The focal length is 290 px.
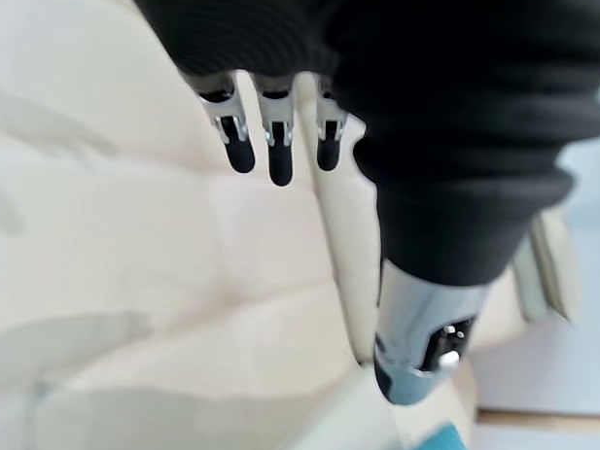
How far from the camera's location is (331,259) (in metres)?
0.638

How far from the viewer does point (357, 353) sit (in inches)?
24.22

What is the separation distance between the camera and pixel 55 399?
0.705 ft

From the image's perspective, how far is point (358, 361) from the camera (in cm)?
61.7

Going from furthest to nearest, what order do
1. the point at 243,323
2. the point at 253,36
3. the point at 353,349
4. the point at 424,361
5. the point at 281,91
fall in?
the point at 353,349 > the point at 243,323 > the point at 281,91 > the point at 424,361 > the point at 253,36

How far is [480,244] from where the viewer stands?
0.194 ft

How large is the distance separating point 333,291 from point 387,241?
22.00 inches

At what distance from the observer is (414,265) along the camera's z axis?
6.8cm

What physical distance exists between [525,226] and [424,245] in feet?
0.065

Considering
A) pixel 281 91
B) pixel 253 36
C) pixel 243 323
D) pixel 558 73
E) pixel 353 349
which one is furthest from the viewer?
pixel 353 349

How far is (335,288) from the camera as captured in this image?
0.620 m

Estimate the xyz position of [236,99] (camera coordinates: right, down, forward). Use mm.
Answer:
(-28, -56, 135)

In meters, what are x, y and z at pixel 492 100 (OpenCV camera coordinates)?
(0.030, -0.020, 0.046)

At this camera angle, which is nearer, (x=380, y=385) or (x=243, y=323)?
(x=380, y=385)

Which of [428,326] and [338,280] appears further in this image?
[338,280]

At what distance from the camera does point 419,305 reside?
0.246 feet

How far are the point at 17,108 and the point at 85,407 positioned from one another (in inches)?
9.37

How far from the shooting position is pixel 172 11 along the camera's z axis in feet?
0.214

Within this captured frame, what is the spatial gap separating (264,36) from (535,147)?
56 mm

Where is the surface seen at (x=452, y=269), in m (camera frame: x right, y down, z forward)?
(0.034, 0.010, 0.064)

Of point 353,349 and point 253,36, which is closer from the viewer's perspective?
point 253,36
